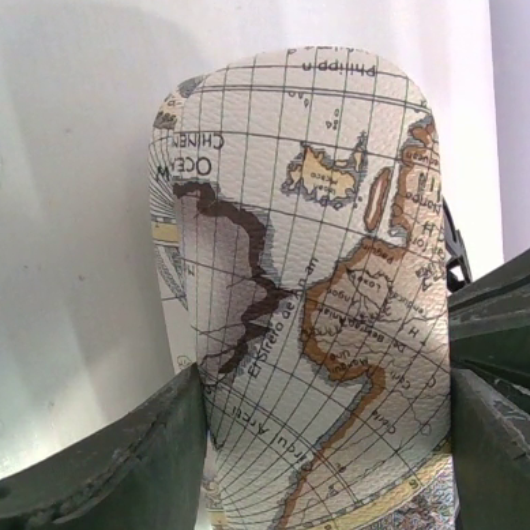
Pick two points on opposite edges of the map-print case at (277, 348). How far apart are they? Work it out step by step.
Real size: about 6.7 cm
Endpoints: (174, 359), (447, 332)
Apparent size = sqrt((447 - 174)^2 + (359 - 332)^2) = 274 px
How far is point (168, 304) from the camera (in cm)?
14.1
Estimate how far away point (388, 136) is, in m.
0.120
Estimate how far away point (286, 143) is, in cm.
11.9
